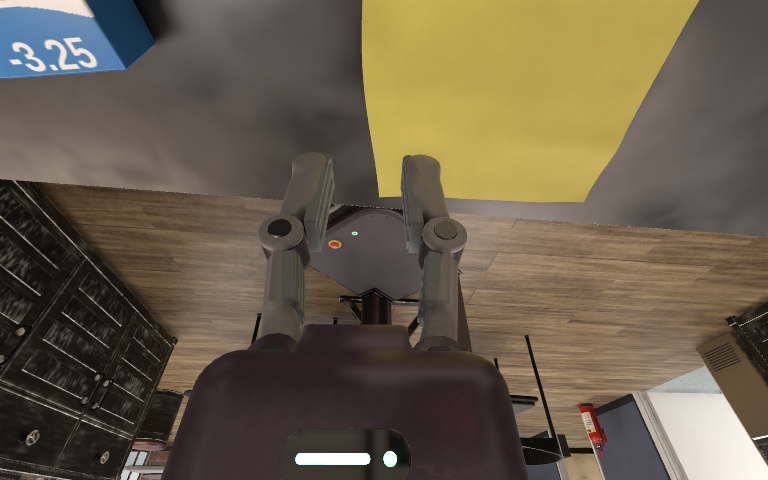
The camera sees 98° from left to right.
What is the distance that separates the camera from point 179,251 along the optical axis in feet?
5.582

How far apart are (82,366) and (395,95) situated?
86.57 inches

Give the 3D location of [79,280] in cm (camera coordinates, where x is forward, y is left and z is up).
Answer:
(158.0, 144.1, -19.2)

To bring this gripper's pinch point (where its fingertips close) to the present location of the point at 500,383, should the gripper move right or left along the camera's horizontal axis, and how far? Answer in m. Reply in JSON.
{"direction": "right", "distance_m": 0.026}

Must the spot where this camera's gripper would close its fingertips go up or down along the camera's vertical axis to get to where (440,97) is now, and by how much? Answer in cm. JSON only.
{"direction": "up", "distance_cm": 5.0}

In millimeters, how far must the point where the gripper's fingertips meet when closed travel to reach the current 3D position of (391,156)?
72

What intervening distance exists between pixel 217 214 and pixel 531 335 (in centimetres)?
224.0

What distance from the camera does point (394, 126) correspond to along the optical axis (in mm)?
170

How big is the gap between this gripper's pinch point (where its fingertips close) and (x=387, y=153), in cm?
7.1

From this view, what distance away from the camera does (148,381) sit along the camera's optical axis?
2.185 m

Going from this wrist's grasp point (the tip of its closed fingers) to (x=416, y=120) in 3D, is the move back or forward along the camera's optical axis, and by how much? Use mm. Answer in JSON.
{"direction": "forward", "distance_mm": 49}

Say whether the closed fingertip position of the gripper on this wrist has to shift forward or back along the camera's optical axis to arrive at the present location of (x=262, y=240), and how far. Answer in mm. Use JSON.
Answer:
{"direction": "back", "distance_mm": 26}

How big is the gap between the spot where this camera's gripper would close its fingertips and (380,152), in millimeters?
70

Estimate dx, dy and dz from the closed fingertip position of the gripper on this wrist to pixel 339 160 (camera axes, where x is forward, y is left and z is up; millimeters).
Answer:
(68, 19, 27)

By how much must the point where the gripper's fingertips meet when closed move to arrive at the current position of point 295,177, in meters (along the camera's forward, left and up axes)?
(-0.008, 0.023, 0.003)

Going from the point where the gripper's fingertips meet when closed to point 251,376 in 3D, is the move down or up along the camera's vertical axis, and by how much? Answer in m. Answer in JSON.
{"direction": "down", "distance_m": 0.041}

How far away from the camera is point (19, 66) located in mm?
123

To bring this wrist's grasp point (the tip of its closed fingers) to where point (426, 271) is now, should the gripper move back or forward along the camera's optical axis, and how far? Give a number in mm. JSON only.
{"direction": "back", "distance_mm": 29}

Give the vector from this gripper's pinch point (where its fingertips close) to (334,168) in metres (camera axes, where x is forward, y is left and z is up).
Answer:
(0.072, 0.022, 0.023)

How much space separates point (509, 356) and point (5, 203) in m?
3.098
